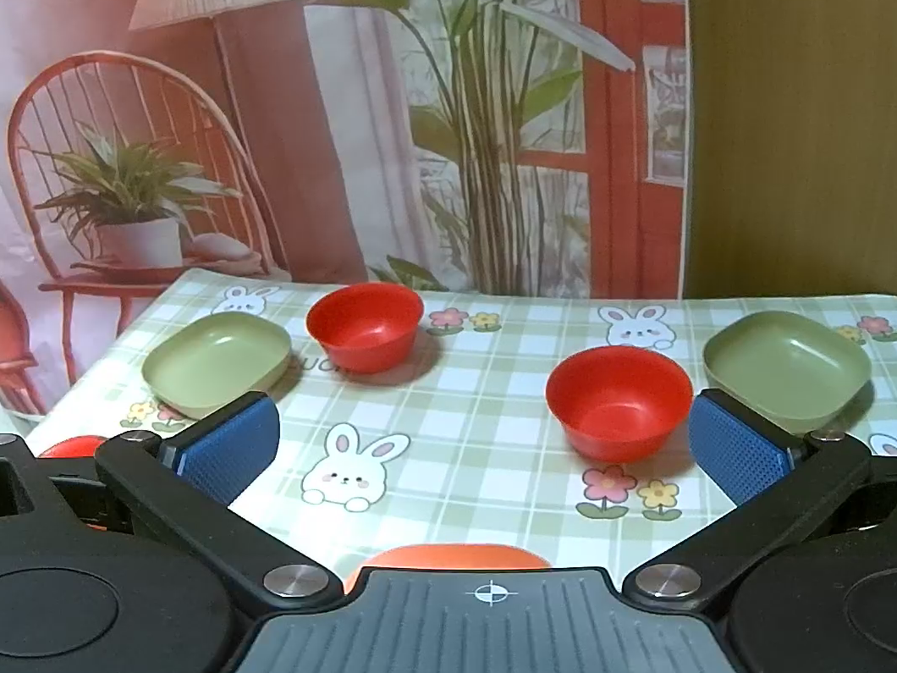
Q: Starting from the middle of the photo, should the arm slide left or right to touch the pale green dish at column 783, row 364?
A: right
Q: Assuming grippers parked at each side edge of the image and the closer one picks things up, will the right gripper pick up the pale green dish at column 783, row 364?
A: yes
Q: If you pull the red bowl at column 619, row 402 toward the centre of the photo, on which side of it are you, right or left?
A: left
